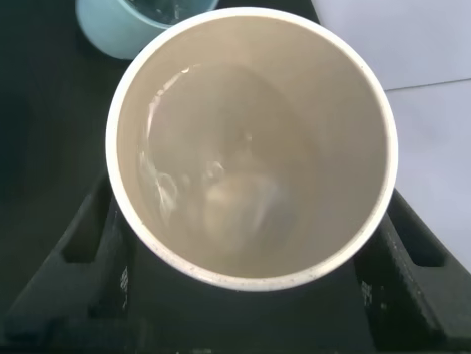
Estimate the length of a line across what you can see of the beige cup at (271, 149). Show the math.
True size ≈ 7.0 cm
Opposite edges: (106, 149), (396, 149)
Size in the image = 396 - 106 = 290 px
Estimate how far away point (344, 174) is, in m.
0.098
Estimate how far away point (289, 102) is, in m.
0.113
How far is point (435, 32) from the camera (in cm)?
32.3
